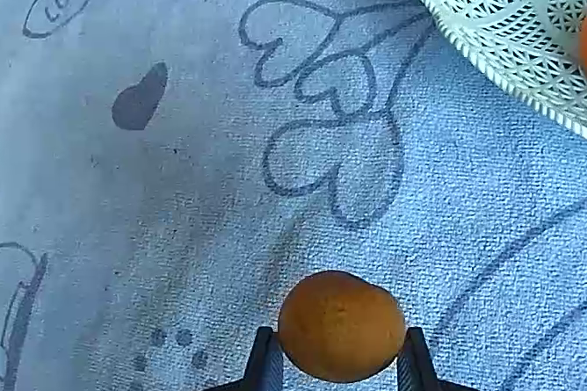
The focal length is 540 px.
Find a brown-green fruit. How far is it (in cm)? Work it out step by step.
Position in the image: (341, 325)
Opposite edges: (281, 305), (399, 352)
Size in the image = √((399 − 281)² + (352 − 305)²) = 127 px
True size ≈ 2.6 cm
Distance = focal length × true size ÷ size in the image = 540 × 2.6 ÷ 127 = 11.1 cm
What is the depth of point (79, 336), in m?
0.223
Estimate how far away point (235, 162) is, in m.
0.228
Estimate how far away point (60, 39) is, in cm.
28.8
